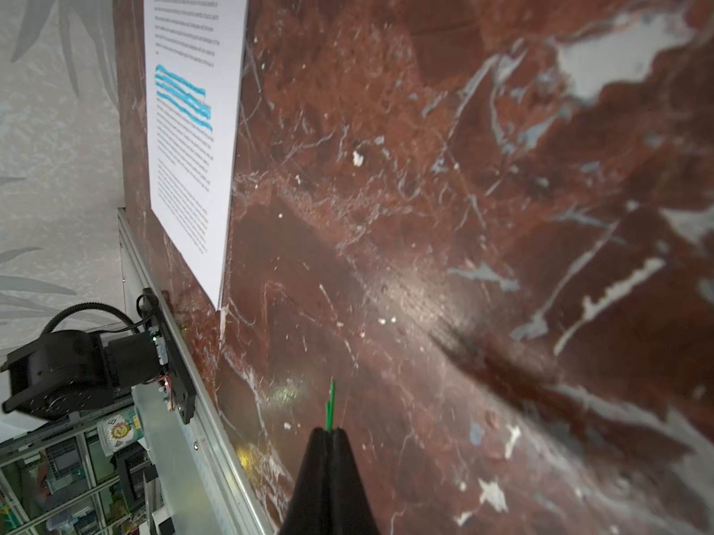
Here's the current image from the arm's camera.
The distance from the camera to pixel x=460, y=342 minus the distance to pixel x=561, y=176 comes out to 0.025 meters.
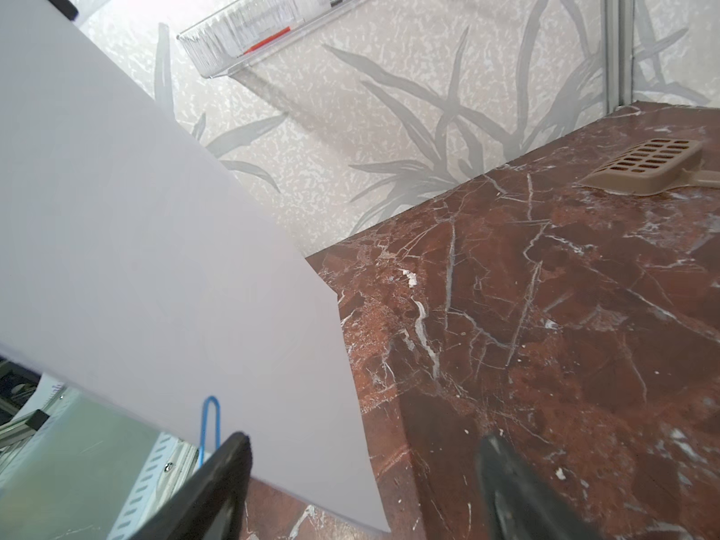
The distance from the camera to pixel x=636, y=426 minus the distance to the blue paperclip at pixel x=209, y=423 comes out to 0.094 meters.
